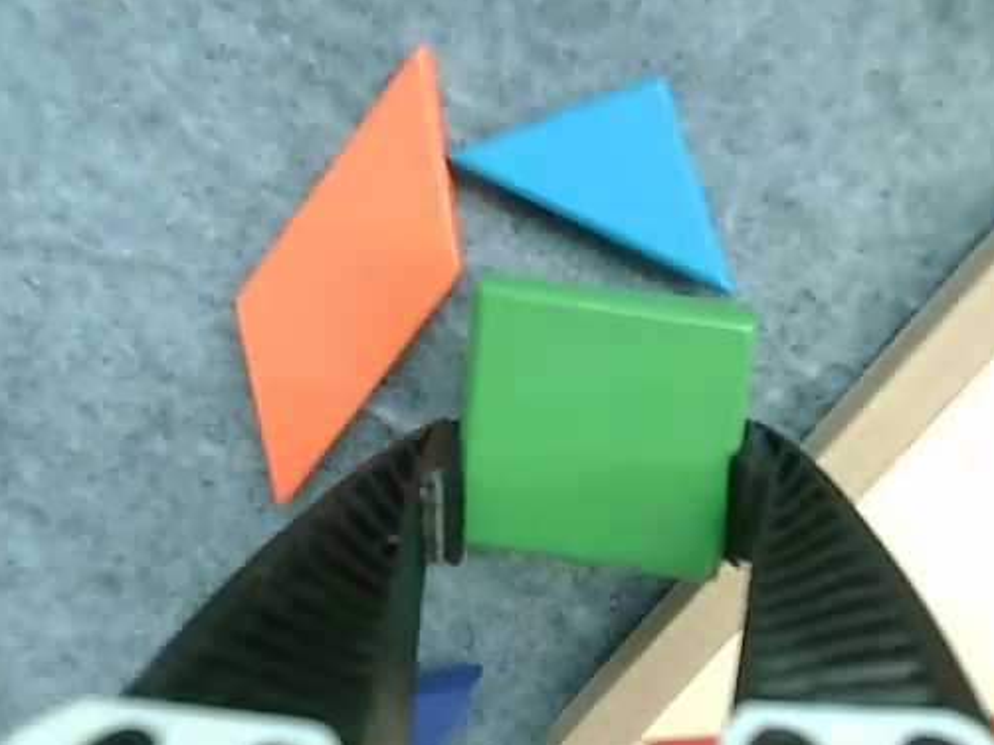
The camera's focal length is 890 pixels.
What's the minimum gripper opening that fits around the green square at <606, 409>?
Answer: 1.4 inches.
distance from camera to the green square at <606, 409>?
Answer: 4.6 inches.
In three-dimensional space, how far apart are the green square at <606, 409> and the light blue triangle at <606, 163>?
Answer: 1.4 inches.
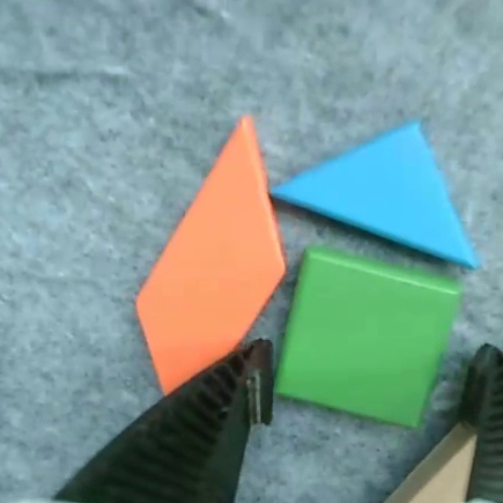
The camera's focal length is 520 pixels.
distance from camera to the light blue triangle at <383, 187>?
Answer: 4.3 inches.
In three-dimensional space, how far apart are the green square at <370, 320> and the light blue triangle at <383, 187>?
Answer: 1.2 inches.
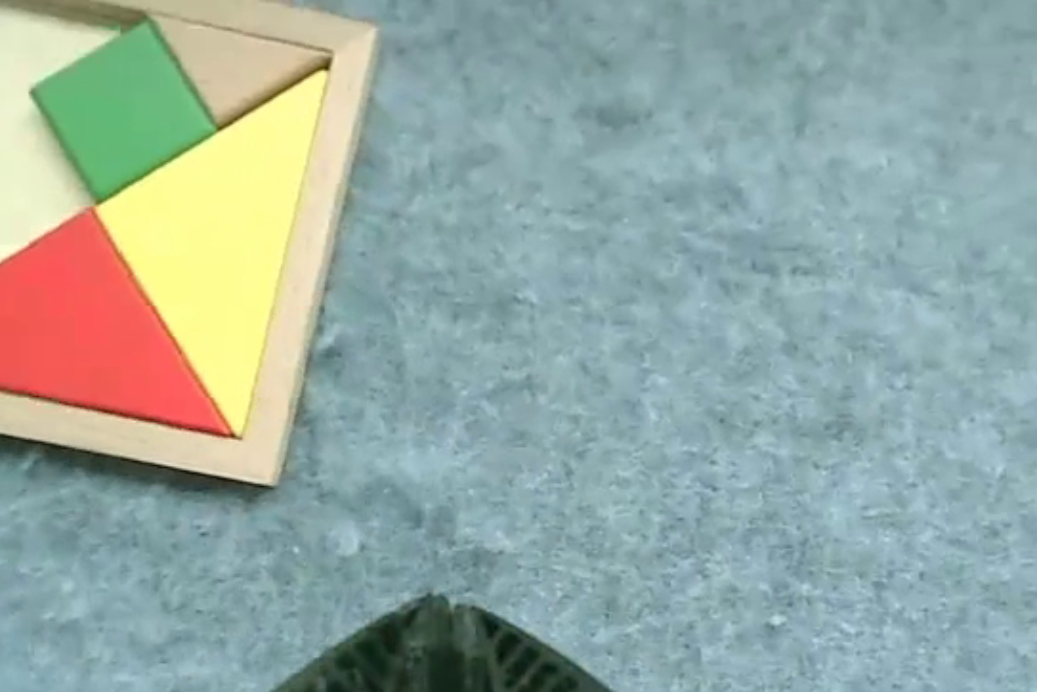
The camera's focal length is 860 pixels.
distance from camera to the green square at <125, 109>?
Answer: 8.6 inches.
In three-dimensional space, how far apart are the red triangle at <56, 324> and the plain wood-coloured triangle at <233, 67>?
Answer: 3.1 inches.
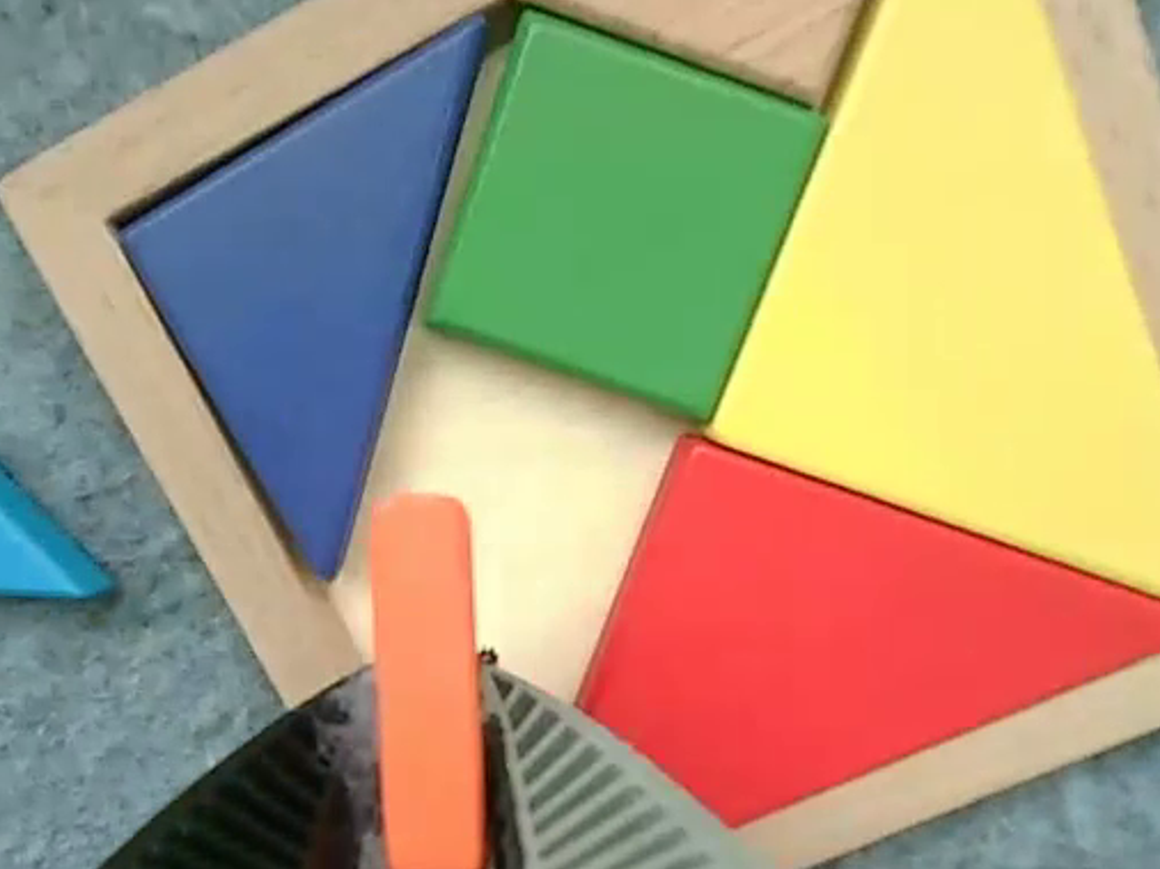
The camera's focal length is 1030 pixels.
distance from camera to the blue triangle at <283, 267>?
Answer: 4.7 inches.
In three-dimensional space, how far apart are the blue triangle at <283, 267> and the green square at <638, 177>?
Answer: 1.6 inches.
